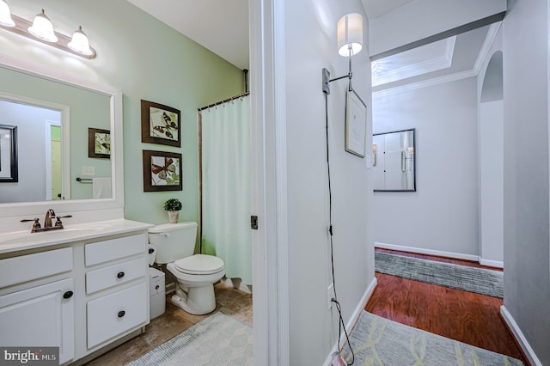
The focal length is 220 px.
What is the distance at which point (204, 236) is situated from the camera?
2432 mm

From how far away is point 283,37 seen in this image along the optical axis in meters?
0.87

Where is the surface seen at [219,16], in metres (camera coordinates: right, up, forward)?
(-0.51, 1.54, 2.07)

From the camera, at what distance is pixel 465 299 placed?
2.02m

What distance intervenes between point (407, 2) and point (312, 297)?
2.35 metres

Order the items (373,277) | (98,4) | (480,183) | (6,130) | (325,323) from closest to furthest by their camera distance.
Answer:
(325,323)
(6,130)
(98,4)
(373,277)
(480,183)

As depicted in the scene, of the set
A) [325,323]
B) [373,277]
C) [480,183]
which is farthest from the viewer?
[480,183]

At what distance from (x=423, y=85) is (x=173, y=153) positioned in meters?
3.45

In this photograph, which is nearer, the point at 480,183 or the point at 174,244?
the point at 174,244

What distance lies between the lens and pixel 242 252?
2152mm

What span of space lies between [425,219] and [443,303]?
1518 millimetres

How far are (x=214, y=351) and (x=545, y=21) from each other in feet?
8.57

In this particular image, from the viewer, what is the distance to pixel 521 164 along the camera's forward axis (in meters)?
1.41

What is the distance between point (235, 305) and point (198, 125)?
6.10 ft

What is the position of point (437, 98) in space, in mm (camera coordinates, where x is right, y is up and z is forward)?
(2252, 1171, 3096)

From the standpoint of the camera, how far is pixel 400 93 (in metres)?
3.37

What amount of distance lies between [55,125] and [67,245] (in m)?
0.94

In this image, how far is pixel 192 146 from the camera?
8.00 ft

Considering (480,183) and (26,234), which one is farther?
(480,183)

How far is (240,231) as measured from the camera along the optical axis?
2184 mm

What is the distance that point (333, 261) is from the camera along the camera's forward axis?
4.26ft

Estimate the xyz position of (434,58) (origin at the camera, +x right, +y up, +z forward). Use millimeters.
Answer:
(2002, 1559, 2811)

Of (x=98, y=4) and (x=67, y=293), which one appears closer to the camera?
(x=67, y=293)
